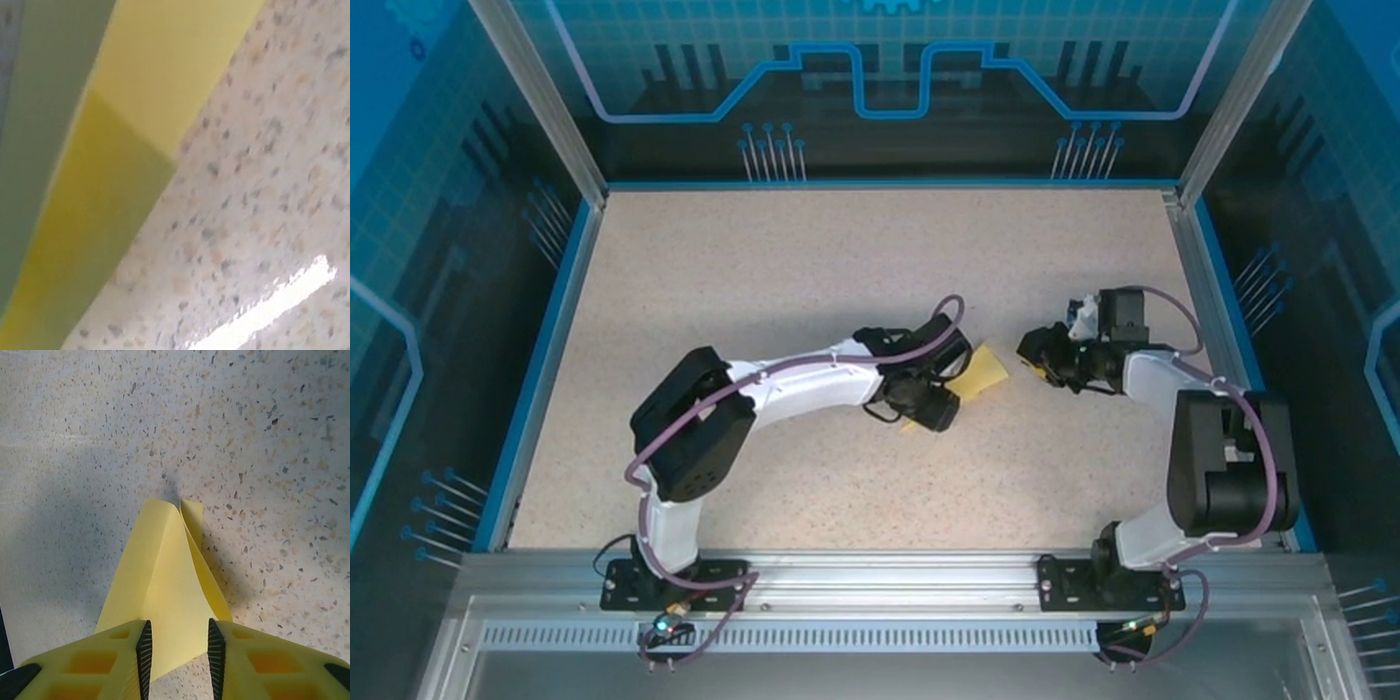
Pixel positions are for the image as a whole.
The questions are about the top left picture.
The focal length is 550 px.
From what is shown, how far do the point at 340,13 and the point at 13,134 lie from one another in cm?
8.5

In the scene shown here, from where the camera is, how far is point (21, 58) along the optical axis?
0.383 ft

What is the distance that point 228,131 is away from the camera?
13.8 centimetres

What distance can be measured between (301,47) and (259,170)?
0.104 feet

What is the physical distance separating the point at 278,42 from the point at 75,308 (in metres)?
0.08

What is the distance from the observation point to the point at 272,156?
14.1 cm

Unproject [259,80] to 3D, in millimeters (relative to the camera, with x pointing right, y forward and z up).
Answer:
(20, 139, 23)

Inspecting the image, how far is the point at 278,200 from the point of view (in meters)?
0.14

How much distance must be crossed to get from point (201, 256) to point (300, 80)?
50mm

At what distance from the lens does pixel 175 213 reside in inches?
5.34

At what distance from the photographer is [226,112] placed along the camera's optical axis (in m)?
0.14

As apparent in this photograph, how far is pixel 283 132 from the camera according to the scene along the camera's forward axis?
0.14m

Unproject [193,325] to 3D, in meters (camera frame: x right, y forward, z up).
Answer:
(0.004, 0.139, -0.038)

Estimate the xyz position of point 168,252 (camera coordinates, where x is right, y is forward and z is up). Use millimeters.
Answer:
(-2, 136, -19)

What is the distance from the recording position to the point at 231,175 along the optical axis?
13.9 centimetres

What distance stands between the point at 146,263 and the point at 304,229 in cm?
4.1

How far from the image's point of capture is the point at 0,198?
11.7 centimetres
